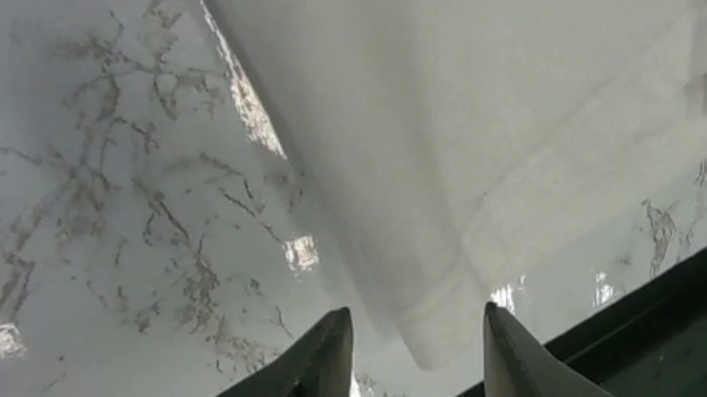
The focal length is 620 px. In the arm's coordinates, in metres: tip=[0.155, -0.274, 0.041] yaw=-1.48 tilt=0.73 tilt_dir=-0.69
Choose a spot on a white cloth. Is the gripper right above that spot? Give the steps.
White cloth: at (492, 54)
Where the gripper would land: (351, 275)
Offset right in the image ≈ 0.046 m
Offset up in the image ≈ 0.058 m
Image right, in the arm's axes = (cos(yaw), sin(yaw)) = (cos(-1.48), sin(-1.48)) = (0.091, -0.996)
Image up, in the arm's axes = (-sin(yaw), cos(yaw)) = (0.996, 0.091)
Move = offset right * image right + offset up * image up = 0.046 * (0.091, -0.996) + 0.058 * (0.996, 0.091) = (0.062, -0.041) m
Goal = tip + move = (0.155, -0.274) + (0.062, -0.041) = (0.217, -0.315) m
Distance to move = sqrt(0.062^2 + (-0.041)^2) = 0.074 m
Lined up (within 0.02 m)? 0.074 >= 0.02, so no
